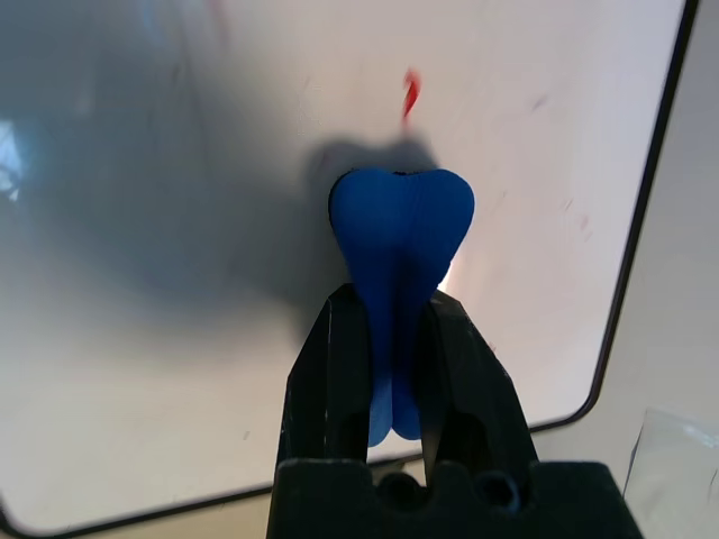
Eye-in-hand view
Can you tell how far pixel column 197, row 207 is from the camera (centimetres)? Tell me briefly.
About 10.9 centimetres from the camera.
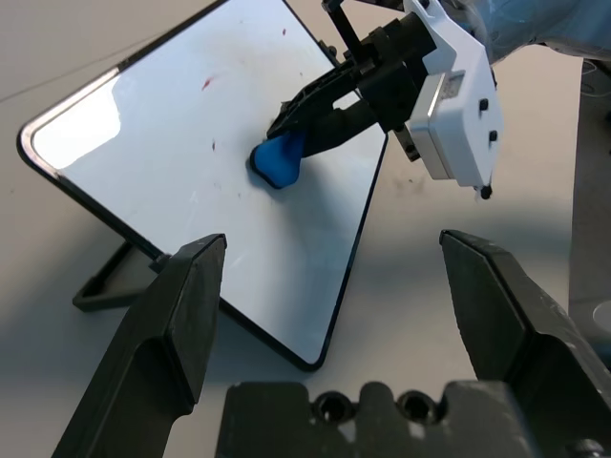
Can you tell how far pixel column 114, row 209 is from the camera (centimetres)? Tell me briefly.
About 17.3 centimetres from the camera.
